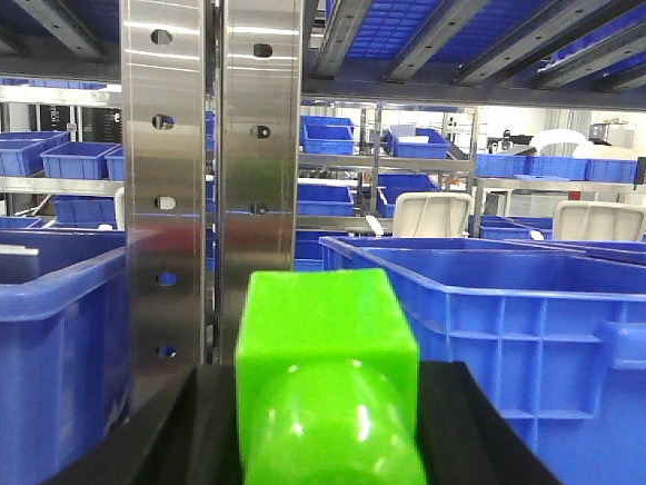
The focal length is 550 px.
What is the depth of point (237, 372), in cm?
9.1
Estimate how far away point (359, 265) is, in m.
0.59
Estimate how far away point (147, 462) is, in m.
0.08
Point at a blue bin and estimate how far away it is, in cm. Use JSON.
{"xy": [505, 335], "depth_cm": 31.5}
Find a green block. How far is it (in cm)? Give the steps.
Position in the image: (327, 335)
Opposite edges: (237, 404), (417, 400)
Span in pixels = √((417 - 237)² + (404 - 400)²) = 180 px
Physical span ≈ 3.0 cm
Distance = focal length · physical span / span in pixels = 550 · 3.0 / 180 = 9.2 cm
